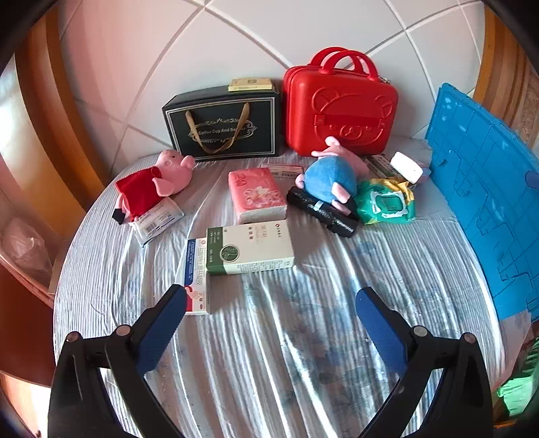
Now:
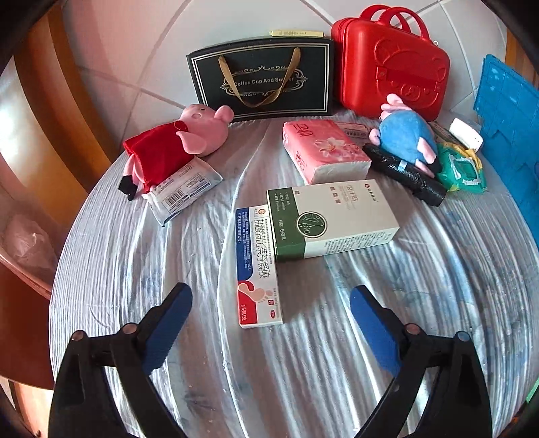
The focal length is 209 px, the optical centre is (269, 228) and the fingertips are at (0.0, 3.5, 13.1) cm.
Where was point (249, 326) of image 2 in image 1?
[189, 313]
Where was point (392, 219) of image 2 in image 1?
[290, 251]
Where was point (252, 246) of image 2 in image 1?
[194, 265]
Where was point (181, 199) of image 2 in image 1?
[155, 229]
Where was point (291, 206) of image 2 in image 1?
[219, 240]
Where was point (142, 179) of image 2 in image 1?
[128, 211]
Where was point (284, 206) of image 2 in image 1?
[215, 240]
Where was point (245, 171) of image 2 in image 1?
[199, 210]
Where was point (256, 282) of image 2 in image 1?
[194, 287]
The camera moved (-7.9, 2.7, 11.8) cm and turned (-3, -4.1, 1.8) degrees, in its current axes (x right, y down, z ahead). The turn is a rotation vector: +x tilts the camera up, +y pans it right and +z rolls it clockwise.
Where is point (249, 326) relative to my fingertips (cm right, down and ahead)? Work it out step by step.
In image 1: (189, 313)
Lens distortion: too large to triangulate
Estimated depth ≈ 17.3 cm
Right of the camera ≈ -1.8 cm
Down from the camera ≈ 8.8 cm
Offset = (right, down, depth) − fingertips = (-1.8, 8.8, 17.3) − (0.0, 3.5, 13.1) = (-1.8, 5.3, 4.2) cm
Would the fingertips close on that exact spot? no
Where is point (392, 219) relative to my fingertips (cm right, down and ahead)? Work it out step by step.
In image 1: (290, 251)
Lens distortion: too large to triangulate
Estimated depth ≈ 19.8 cm
Right of the camera ≈ 13.4 cm
Down from the camera ≈ -1.0 cm
Offset = (right, down, depth) − fingertips = (13.4, -1.0, 19.8) − (0.0, 3.5, 13.1) = (13.4, -4.5, 6.7) cm
Would the fingertips close on that exact spot? no
